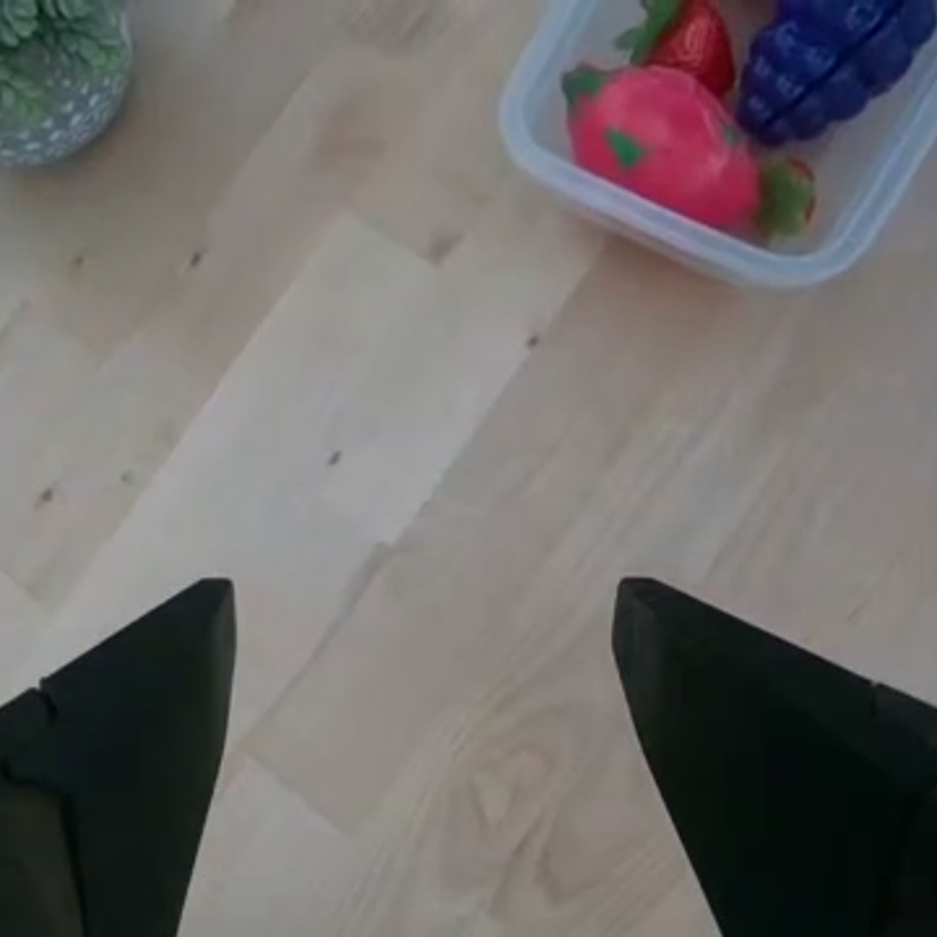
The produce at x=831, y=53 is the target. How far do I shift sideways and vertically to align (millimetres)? right by 141 millimetres, then up by 91 millimetres
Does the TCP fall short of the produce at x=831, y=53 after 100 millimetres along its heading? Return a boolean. true
